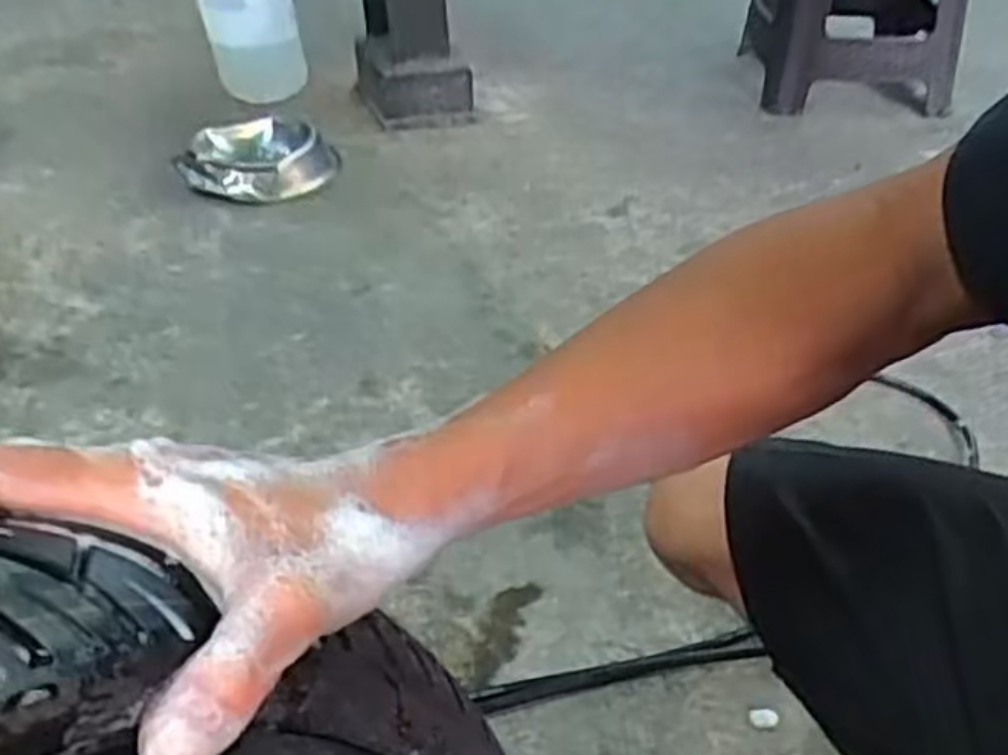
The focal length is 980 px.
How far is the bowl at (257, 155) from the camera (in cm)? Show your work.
Edges: (181, 177), (333, 148)
True size ≈ 23.6 cm
Size in pixels = √((333 − 181)² + (177 − 148)²) = 155 px
Depth = focal length × true size / size in pixels = 980 × 23.6 / 155 = 149.2 cm
